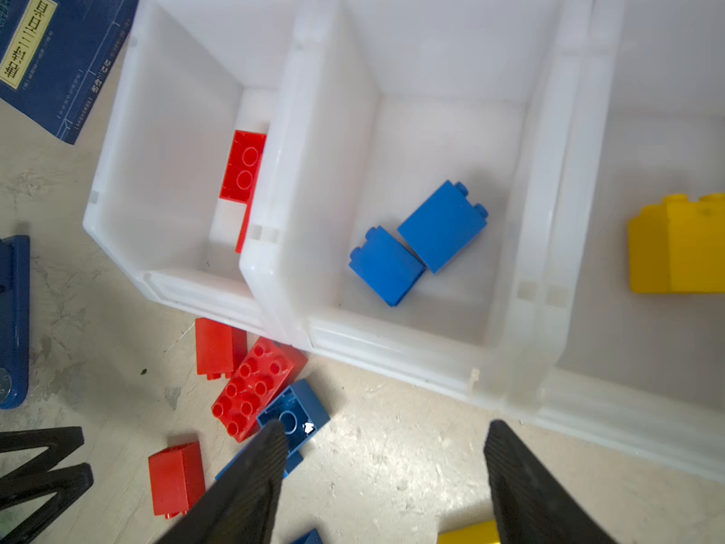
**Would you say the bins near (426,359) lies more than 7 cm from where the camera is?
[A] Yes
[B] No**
[A]

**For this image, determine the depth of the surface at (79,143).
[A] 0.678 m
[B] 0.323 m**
[B]

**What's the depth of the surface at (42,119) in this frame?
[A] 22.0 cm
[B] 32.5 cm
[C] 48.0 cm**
[B]

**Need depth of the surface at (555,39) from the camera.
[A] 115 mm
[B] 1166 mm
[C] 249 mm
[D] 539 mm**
[A]

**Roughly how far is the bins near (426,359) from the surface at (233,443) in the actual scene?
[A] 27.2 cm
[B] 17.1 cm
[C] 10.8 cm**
[B]

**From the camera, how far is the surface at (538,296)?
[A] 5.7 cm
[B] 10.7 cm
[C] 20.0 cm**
[B]

